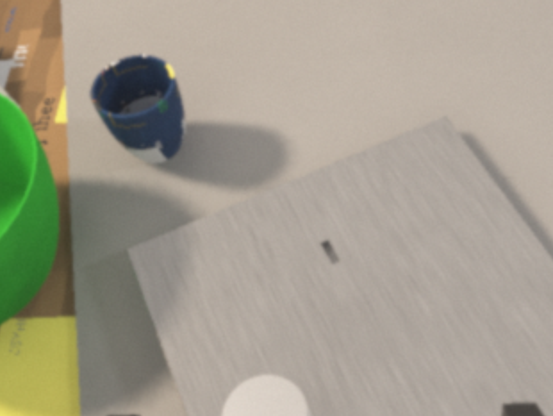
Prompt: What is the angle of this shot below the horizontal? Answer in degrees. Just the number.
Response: 53

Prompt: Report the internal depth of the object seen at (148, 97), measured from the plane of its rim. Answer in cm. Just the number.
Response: 4.7

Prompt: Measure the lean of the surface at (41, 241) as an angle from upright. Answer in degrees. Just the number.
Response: 14

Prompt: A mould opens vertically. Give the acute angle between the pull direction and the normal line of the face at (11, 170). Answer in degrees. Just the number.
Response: 65

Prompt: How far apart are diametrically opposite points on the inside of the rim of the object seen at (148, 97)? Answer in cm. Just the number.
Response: 4.3

